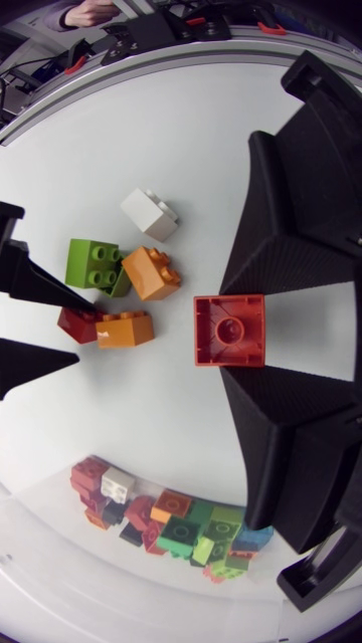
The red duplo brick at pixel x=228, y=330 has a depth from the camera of 10.8 centimeters.
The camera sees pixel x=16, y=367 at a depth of 14.3 centimeters.
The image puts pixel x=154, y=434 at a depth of 19.3 centimeters.
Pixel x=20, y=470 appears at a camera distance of 34.2 centimeters.
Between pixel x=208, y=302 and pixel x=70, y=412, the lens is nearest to pixel x=208, y=302.
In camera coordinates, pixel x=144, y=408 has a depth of 19.3 centimeters.
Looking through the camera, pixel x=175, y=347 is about 17.4 centimeters away.
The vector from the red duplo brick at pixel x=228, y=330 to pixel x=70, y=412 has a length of 20.8 centimeters.
